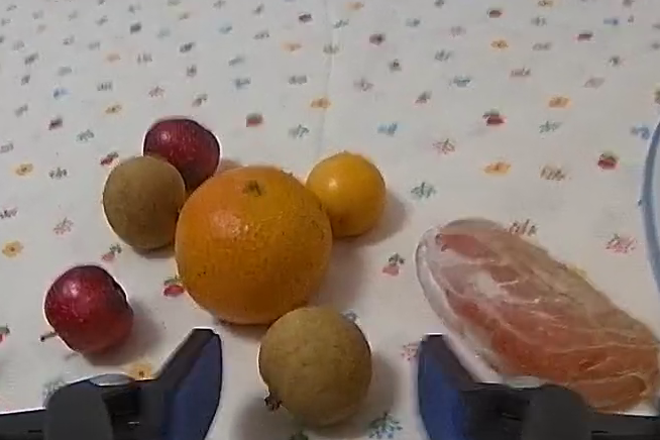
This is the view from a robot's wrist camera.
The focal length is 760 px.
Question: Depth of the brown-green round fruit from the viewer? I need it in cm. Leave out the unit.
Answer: 16.1

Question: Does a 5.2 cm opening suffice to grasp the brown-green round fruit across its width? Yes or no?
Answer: yes

